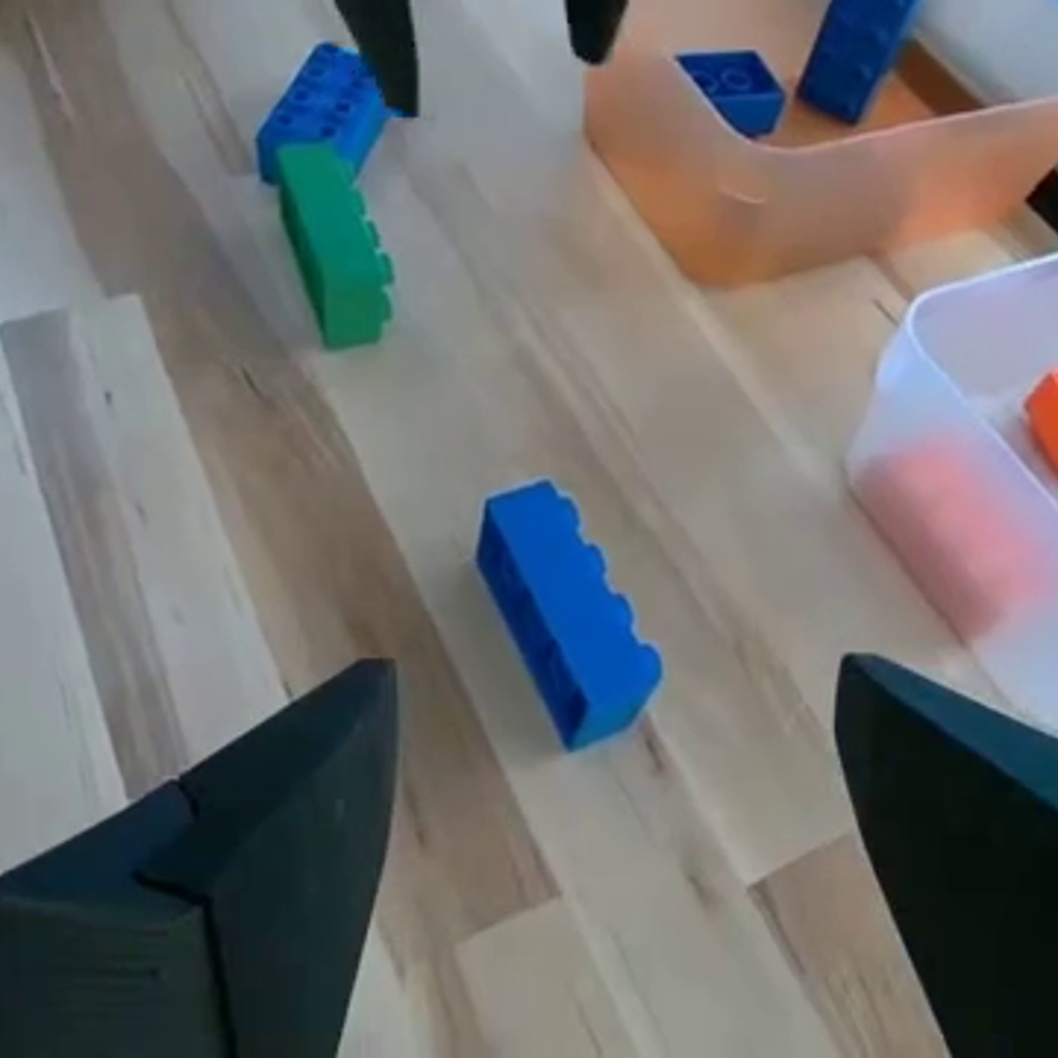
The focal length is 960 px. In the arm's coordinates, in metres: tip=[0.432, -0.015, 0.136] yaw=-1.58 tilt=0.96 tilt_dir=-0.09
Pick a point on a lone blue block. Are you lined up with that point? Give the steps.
Lone blue block: at (565, 615)
Going straight down, the gripper lands at: (517, 941)
Error right in the image ≈ 0.008 m
Error up in the image ≈ 0.071 m
Image right, in the arm's axes = (cos(yaw), sin(yaw)) = (cos(-1.58), sin(-1.58)) = (-0.009, -1.000)
Image up, in the arm's axes = (-sin(yaw), cos(yaw)) = (1.000, -0.009)
Move = error right × image right + error up × image up = 0.008 × (-0.009, -1.000) + 0.071 × (1.000, -0.009) = (0.071, -0.009) m
New position = tip + move = (0.432, -0.015) + (0.071, -0.009) = (0.503, -0.024) m
Distance to move = √(0.071² + (-0.009)²) = 0.072 m
Lined up (within 0.02 m)? 0.072 ≥ 0.02, so no
